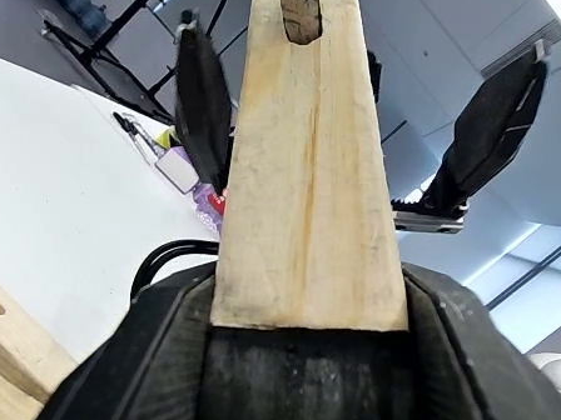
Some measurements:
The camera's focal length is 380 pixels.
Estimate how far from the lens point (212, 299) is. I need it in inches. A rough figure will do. 3
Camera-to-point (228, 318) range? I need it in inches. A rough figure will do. 3
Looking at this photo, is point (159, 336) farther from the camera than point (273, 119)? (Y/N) N
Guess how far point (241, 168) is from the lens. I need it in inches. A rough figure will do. 4
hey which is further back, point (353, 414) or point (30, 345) point (30, 345)
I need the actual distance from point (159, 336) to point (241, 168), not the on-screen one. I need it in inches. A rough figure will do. 2
